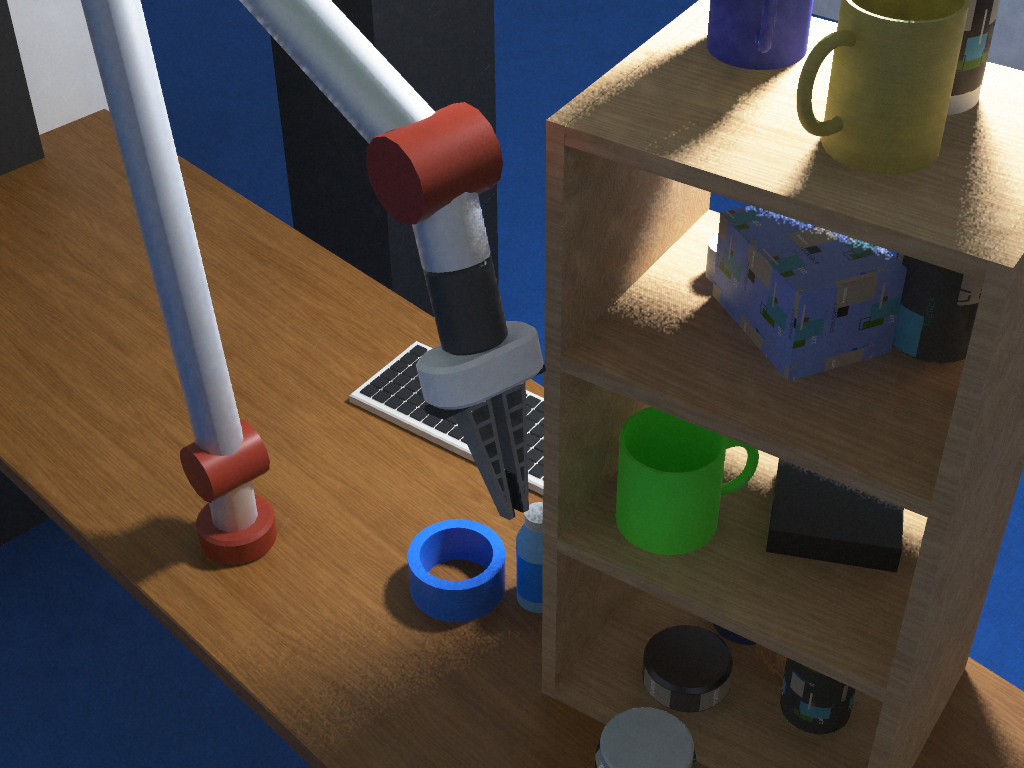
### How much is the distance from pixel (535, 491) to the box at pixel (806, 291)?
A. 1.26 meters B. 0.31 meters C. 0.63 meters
C. 0.63 meters

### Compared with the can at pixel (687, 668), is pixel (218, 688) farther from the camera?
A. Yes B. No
A. Yes

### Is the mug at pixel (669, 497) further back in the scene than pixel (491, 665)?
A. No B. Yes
A. No

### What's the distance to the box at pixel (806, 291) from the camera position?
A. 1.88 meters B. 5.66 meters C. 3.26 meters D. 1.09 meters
D. 1.09 meters

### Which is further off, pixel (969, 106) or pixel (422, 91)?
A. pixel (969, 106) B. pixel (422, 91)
B. pixel (422, 91)

